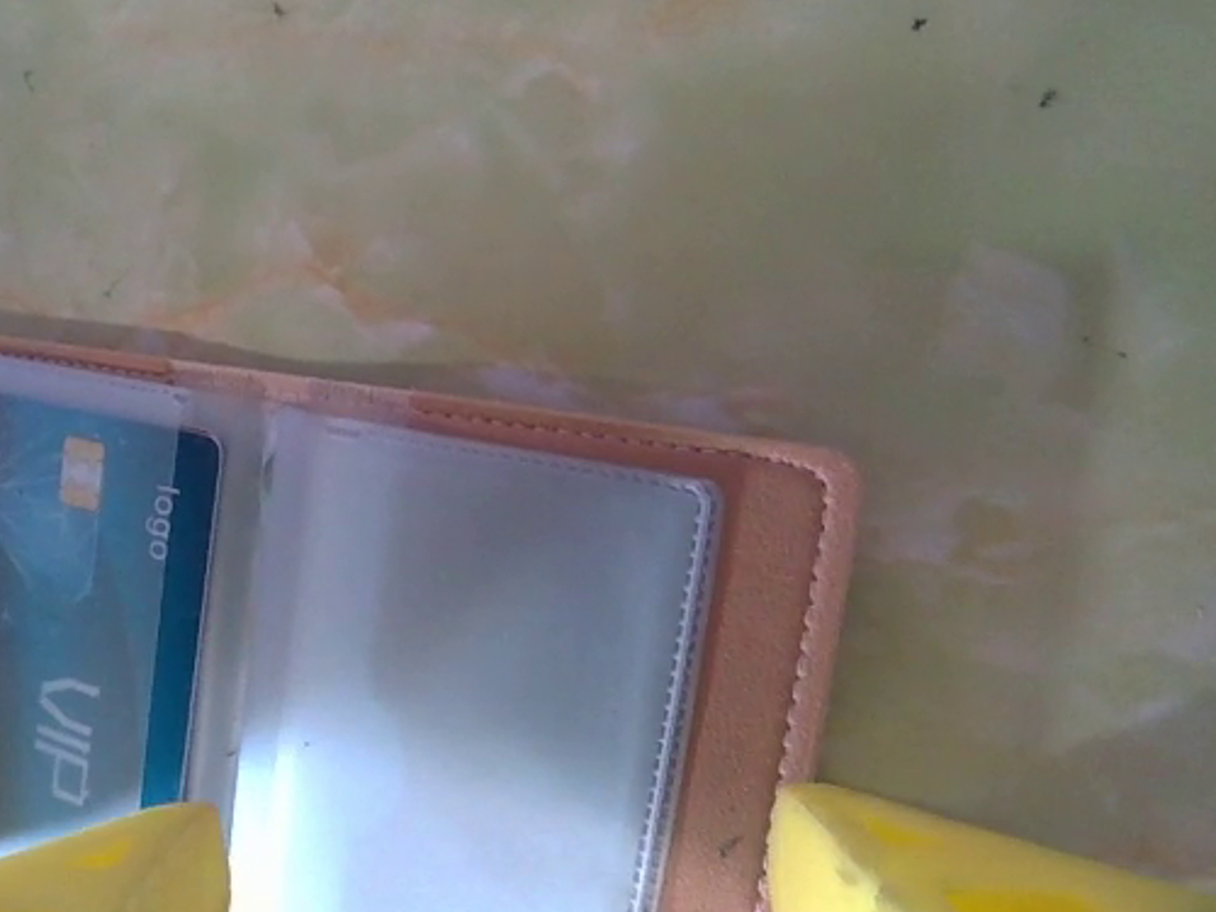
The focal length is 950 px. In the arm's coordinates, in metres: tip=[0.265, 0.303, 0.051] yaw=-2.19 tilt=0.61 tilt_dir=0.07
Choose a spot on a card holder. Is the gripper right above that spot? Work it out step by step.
Card holder: pixel (511, 687)
Spot straight below the gripper: (598, 753)
Error right in the image ≈ -0.011 m
Error up in the image ≈ 0.008 m
Image right, in the arm's axes = (cos(yaw), sin(yaw)) = (cos(-2.19), sin(-2.19)) = (-0.580, -0.814)
Image up, in the arm's axes = (-sin(yaw), cos(yaw)) = (0.814, -0.580)
Move = error right · image right + error up · image up = -0.011 · (-0.580, -0.814) + 0.008 · (0.814, -0.580) = (0.013, 0.004) m
Goal = tip + move = (0.265, 0.303) + (0.013, 0.004) = (0.278, 0.307) m
Distance to move = √(0.013² + 0.004²) = 0.014 m
Lined up (within 0.02 m)? 0.014 < 0.02, so yes
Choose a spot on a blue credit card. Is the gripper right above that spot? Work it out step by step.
Blue credit card: pixel (86, 514)
Spot straight below the gripper: (598, 753)
Error right in the image ≈ -0.081 m
Error up in the image ≈ 0.033 m
Image right, in the arm's axes = (cos(yaw), sin(yaw)) = (cos(-2.19), sin(-2.19)) = (-0.580, -0.814)
Image up, in the arm's axes = (-sin(yaw), cos(yaw)) = (0.814, -0.580)
Move = error right · image right + error up · image up = -0.081 · (-0.580, -0.814) + 0.033 · (0.814, -0.580) = (0.074, 0.047) m
Goal = tip + move = (0.265, 0.303) + (0.074, 0.047) = (0.339, 0.350) m
Distance to move = √(0.074² + 0.047²) = 0.088 m
Lined up (within 0.02 m)? 0.088 ≥ 0.02, so no
